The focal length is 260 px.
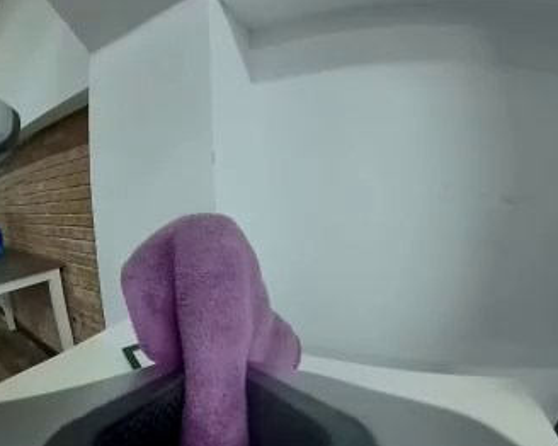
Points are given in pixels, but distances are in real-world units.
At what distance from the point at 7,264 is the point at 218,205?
134.1 centimetres

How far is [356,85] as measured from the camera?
537 mm

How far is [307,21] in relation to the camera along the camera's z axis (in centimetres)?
54.1

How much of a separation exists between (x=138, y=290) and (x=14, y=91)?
1573mm

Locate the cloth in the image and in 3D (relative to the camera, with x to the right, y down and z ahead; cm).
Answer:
(199, 314), at (-2.6, 3.2, 8.2)

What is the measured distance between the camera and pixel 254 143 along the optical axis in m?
0.61

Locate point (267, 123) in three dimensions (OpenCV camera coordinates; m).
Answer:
(-0.020, -0.238, 0.603)

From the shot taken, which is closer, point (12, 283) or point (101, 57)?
point (101, 57)

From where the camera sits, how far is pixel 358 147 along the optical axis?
1.816 ft

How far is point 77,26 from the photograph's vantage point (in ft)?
1.50

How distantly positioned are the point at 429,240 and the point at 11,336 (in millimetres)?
2615

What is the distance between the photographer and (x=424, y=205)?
0.53 m

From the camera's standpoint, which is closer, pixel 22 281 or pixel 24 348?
pixel 22 281

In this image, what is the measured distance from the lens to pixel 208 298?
8.3 cm

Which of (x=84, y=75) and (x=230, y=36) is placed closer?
(x=230, y=36)

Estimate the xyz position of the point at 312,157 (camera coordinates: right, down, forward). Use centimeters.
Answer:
(7.7, -14.6, 58.4)

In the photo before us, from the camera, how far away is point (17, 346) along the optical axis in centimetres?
113.8

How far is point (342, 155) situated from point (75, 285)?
1.23 m
